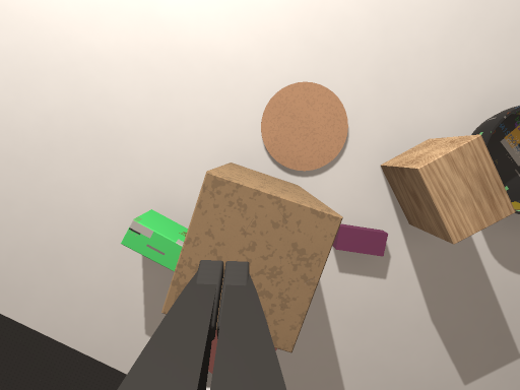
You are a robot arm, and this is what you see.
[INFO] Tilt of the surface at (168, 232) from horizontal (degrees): 89°
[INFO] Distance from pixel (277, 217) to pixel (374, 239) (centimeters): 21.0 centimeters
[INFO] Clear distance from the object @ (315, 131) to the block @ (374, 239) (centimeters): 6.5 centimeters
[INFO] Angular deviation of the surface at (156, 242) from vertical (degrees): 90°
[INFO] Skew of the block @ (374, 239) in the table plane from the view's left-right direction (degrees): 9°
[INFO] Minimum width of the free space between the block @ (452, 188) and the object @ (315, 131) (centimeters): 4.7 centimeters
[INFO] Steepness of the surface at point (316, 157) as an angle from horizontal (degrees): 0°
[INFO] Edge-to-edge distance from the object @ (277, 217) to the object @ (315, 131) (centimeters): 1.4 centimeters
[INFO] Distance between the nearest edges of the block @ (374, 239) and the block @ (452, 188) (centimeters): 2.9 centimeters
